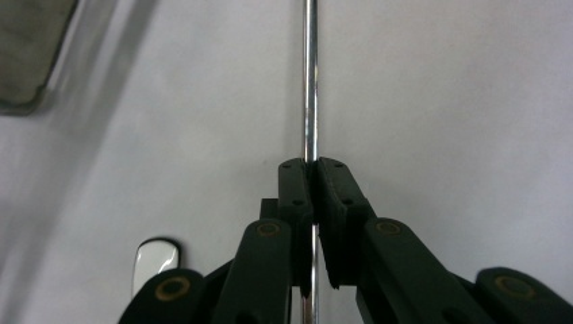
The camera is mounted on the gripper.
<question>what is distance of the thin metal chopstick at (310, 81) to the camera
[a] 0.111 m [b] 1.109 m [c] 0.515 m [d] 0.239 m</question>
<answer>[a]</answer>
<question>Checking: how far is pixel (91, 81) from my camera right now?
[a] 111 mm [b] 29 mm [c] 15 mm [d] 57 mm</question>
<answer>[a]</answer>
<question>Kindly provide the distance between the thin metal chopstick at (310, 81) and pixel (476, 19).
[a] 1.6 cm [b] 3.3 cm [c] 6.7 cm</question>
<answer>[c]</answer>
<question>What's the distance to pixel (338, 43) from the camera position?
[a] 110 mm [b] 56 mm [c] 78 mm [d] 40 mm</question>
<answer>[a]</answer>
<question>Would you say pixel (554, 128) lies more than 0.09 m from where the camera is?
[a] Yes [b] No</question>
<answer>[a]</answer>
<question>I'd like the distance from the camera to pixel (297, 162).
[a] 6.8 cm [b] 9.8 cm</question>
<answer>[b]</answer>
